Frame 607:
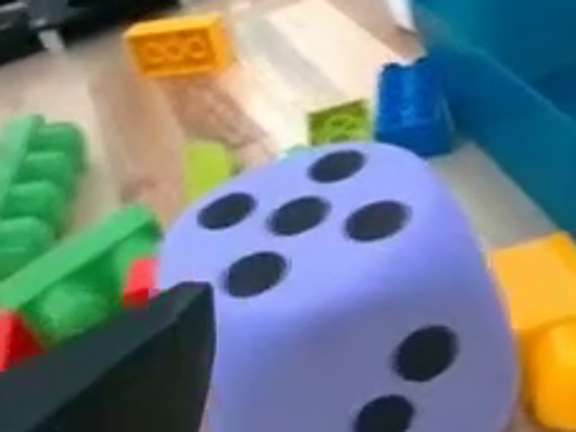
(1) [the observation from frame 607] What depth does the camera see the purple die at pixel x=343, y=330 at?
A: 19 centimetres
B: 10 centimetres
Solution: A
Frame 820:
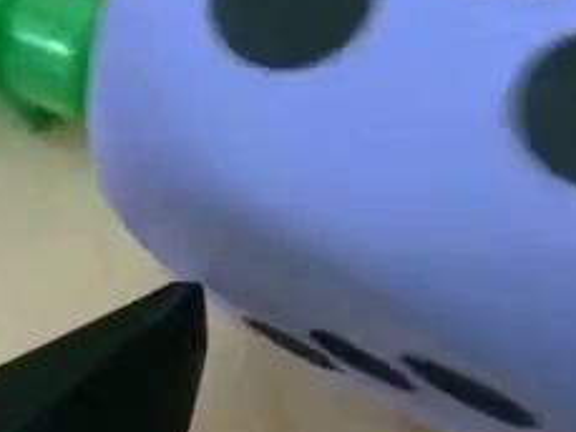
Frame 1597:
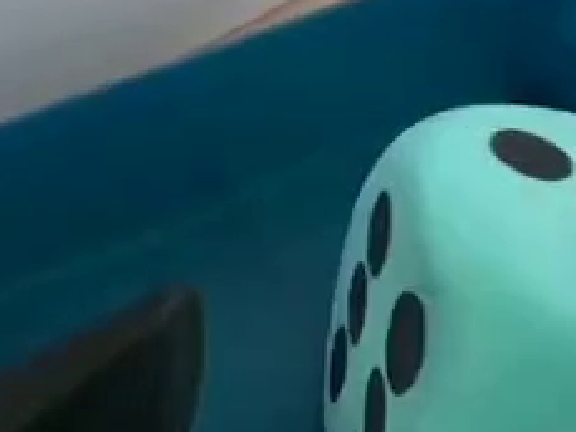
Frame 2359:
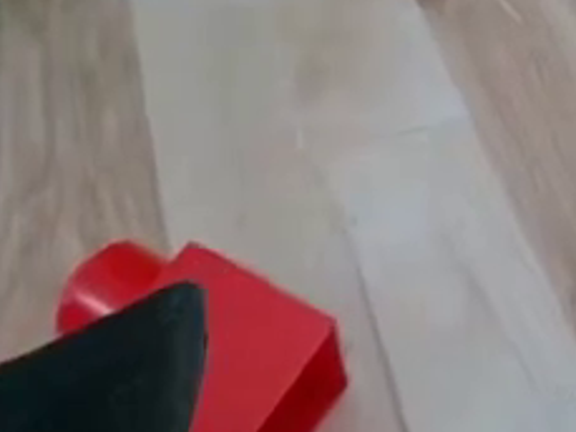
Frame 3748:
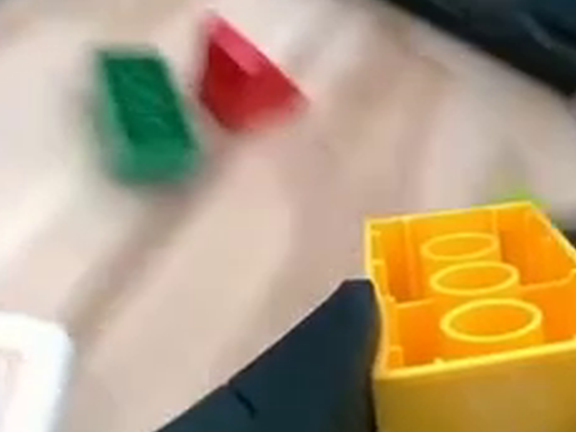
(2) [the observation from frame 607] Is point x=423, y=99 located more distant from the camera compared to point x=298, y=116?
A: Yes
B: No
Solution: B
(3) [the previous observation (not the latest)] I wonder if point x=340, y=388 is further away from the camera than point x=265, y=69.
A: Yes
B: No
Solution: B
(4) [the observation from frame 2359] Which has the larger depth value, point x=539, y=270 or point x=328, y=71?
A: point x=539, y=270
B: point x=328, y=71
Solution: B
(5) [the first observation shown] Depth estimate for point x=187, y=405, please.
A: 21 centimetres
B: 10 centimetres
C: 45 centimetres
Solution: B
